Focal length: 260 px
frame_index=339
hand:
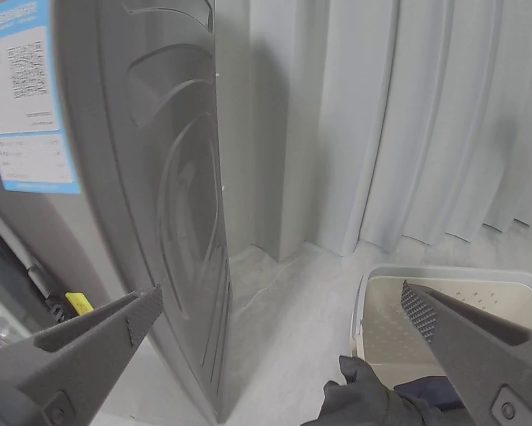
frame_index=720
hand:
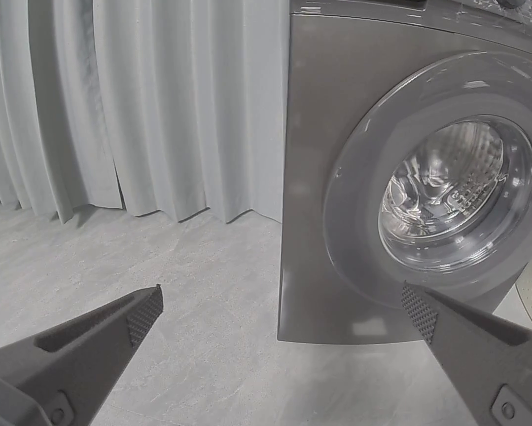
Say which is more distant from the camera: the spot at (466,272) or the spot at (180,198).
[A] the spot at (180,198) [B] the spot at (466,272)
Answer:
A
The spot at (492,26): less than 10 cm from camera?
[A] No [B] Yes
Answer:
A
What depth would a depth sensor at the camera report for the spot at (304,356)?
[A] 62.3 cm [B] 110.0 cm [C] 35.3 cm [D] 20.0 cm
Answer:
A
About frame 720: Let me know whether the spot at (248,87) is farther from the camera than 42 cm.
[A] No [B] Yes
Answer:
B
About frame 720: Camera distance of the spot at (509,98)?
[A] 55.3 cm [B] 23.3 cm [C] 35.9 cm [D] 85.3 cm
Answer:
B
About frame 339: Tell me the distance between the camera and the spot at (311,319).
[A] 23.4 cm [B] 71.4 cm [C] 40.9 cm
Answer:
B
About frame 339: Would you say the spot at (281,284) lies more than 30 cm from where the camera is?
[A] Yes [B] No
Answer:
A
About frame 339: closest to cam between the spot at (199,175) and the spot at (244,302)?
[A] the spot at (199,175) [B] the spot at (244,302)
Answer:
A
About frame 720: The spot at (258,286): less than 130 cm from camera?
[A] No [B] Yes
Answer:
B
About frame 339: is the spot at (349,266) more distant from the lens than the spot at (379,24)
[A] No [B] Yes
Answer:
B
